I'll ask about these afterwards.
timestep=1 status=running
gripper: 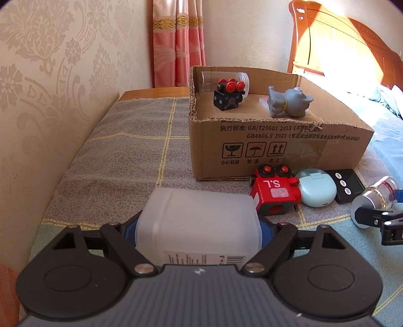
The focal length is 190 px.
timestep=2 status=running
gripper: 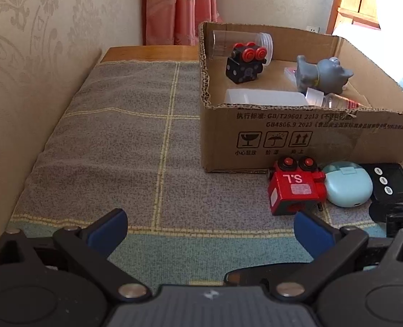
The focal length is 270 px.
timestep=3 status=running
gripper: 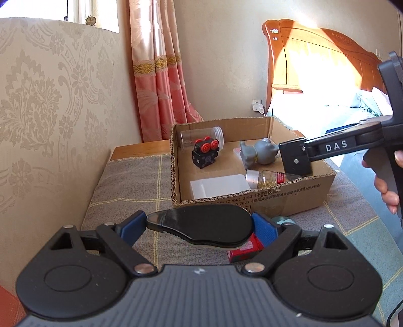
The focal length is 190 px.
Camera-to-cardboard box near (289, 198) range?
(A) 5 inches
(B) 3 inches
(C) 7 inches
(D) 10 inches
D
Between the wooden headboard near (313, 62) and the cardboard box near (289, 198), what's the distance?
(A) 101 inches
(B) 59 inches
B
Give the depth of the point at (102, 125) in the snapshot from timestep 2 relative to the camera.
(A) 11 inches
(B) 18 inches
A
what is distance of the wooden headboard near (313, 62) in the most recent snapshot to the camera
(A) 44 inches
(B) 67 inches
A
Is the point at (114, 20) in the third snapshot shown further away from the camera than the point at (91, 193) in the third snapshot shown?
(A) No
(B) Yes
B
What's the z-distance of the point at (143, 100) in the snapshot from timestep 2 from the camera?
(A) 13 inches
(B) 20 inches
A
